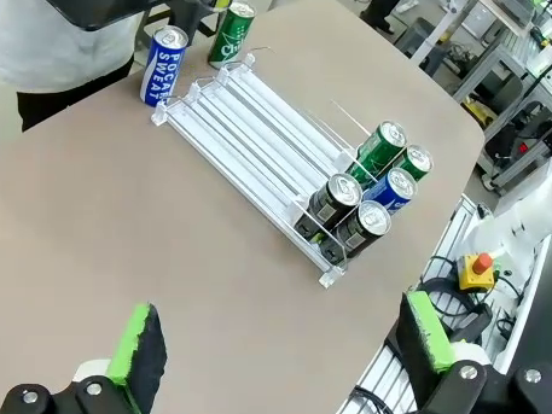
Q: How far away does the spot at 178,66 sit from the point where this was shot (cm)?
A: 62.6cm.
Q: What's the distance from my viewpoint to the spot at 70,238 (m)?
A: 0.531m.
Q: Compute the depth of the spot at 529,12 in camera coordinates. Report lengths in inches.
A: 66.8in.
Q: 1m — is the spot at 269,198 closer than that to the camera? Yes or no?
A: Yes.
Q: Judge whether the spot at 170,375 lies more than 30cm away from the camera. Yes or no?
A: Yes.
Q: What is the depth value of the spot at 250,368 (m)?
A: 0.544m.
